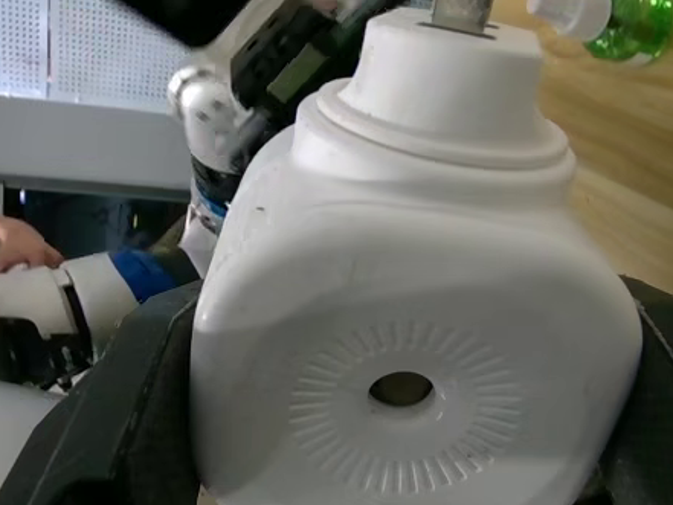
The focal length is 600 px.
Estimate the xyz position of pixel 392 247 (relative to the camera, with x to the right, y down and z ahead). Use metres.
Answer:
(0.006, 0.000, 0.066)

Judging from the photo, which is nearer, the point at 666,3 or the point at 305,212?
the point at 305,212

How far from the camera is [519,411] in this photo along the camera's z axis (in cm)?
7.8

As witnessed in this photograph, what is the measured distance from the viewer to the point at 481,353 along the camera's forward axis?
7.3 centimetres

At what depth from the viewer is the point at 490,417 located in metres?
0.079

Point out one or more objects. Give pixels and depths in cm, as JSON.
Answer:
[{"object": "white mosquito repellent heater", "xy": [406, 351], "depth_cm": 7.4}, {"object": "white cap", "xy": [586, 9], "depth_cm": 31.6}]

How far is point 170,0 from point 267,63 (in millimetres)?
38

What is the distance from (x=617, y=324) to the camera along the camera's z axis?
0.070 m

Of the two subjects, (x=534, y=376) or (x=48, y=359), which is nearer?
(x=534, y=376)

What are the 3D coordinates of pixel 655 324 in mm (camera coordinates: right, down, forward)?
(40, 9, 75)

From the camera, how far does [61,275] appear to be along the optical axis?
1.128 feet

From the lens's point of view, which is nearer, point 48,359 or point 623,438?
point 623,438

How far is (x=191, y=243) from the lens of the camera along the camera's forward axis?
399 mm

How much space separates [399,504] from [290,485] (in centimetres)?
1.6

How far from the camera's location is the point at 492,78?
0.066 metres

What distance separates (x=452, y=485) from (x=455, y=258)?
0.123ft

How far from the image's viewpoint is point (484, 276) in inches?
2.64

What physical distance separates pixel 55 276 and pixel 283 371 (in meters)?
0.308
